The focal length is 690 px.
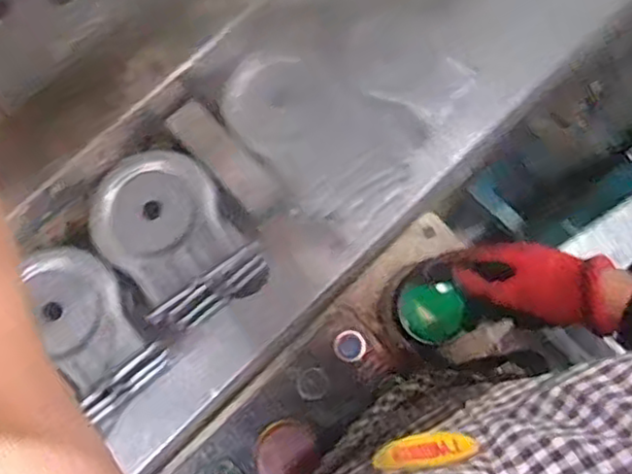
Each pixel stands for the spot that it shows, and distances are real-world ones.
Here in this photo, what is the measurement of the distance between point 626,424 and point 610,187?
85.1 centimetres

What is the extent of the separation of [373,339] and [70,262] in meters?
0.29

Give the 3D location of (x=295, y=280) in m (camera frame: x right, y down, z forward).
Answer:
(-0.018, 0.039, 0.630)

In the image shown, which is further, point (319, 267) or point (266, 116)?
point (319, 267)

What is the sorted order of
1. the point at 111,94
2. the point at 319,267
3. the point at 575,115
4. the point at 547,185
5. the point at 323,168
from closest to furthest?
the point at 111,94 < the point at 323,168 < the point at 319,267 < the point at 575,115 < the point at 547,185

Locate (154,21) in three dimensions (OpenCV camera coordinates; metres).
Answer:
(-0.119, -0.159, 0.516)

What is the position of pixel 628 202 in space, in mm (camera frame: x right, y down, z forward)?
(495, -55, 1077)

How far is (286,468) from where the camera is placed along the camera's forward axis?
628mm

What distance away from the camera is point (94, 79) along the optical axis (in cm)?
51.1

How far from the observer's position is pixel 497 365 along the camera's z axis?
535 millimetres

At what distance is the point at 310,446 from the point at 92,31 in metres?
0.41

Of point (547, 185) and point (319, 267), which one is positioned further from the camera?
point (547, 185)

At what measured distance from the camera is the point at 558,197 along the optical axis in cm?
108.0

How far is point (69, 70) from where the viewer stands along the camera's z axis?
1.628ft

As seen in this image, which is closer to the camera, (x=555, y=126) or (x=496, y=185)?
(x=555, y=126)

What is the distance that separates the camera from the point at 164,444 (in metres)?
0.61

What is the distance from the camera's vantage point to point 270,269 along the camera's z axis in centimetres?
62.8

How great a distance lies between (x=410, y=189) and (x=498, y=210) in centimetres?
54.1

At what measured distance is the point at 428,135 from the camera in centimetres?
63.0

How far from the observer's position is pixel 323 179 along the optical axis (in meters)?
0.58

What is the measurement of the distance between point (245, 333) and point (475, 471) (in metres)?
0.34

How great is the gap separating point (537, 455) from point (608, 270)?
0.24m

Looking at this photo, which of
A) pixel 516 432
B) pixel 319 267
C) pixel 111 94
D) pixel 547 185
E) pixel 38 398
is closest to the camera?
pixel 38 398
